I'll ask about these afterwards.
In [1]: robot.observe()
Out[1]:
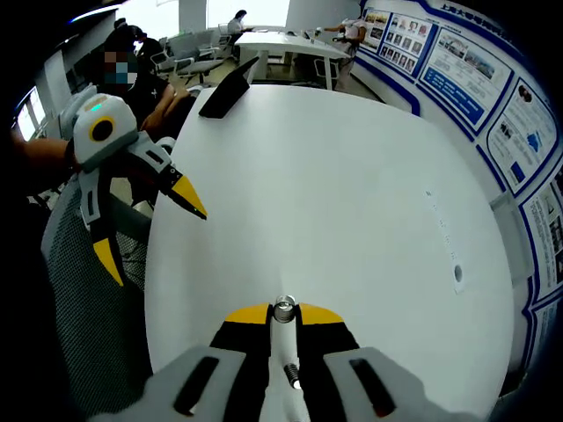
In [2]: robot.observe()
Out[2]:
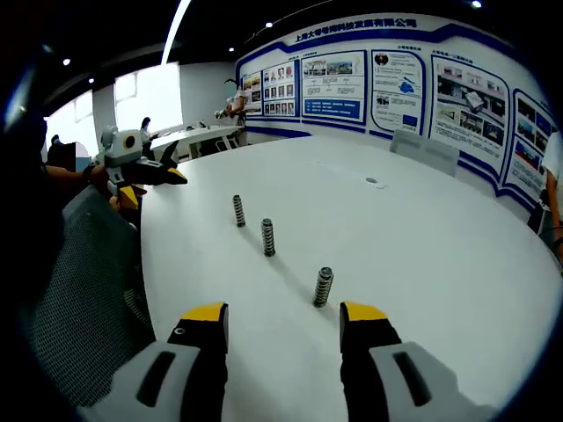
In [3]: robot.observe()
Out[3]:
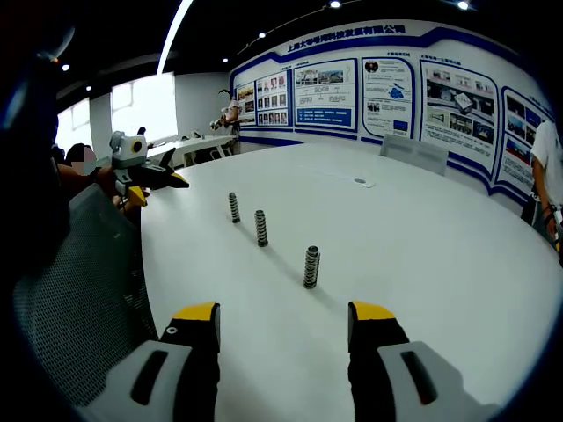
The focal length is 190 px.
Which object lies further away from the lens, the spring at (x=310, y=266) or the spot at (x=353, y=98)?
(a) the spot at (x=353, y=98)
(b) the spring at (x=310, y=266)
(a) the spot at (x=353, y=98)
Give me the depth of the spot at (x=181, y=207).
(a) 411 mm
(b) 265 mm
(a) 411 mm
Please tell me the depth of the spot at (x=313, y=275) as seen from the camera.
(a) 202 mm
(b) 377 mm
(a) 202 mm
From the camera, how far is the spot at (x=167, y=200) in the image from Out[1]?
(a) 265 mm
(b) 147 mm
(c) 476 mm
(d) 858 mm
(a) 265 mm
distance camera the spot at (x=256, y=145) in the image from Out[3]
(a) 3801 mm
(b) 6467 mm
(a) 3801 mm
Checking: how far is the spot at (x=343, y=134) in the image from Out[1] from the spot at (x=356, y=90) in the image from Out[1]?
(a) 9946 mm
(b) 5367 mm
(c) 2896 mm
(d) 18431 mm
(c) 2896 mm
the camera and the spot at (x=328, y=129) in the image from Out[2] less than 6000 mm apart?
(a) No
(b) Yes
(b) Yes
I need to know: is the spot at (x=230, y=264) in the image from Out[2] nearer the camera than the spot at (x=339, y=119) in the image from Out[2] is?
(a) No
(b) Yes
(b) Yes
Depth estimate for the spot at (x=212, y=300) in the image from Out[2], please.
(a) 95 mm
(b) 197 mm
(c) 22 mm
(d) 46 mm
(b) 197 mm
